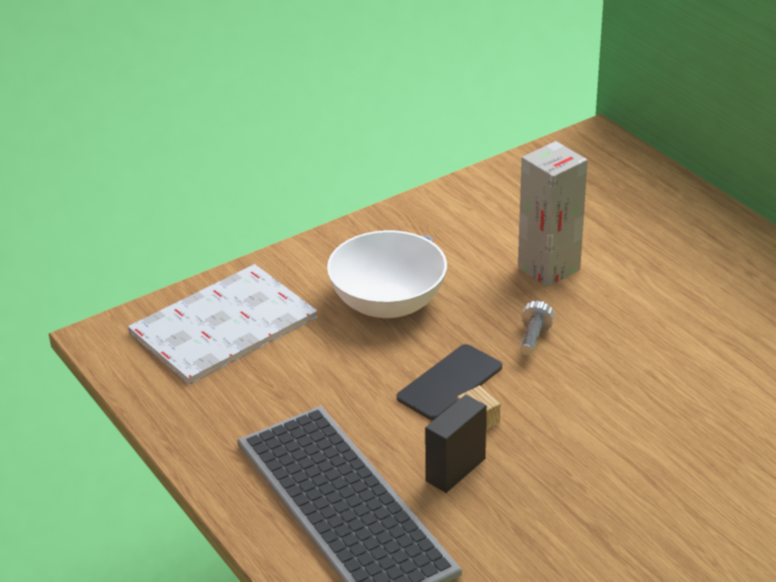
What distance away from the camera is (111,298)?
3.385m

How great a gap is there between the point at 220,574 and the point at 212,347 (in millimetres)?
654

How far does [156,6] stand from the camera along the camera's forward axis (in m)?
4.506

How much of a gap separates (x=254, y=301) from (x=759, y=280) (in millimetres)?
773

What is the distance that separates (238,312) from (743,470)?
0.773 m

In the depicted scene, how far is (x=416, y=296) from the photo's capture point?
2.236 m

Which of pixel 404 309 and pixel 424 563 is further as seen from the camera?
pixel 404 309

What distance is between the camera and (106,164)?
12.544 feet

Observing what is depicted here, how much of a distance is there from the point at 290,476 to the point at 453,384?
0.947 ft

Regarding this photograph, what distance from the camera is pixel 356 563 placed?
74.41 inches

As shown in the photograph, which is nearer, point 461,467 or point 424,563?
point 424,563

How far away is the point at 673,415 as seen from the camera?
2.116 metres

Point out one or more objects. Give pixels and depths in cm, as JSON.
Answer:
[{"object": "keyboard", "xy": [345, 503], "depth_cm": 197.3}, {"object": "book", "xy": [221, 323], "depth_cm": 228.1}]

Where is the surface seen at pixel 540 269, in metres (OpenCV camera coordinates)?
(0.233, -0.033, 2.351)

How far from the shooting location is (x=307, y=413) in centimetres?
211.7

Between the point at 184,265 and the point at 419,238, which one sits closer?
the point at 419,238

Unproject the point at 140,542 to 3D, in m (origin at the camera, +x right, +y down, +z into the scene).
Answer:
(-0.451, 0.459, 2.799)

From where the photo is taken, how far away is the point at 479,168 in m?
2.625
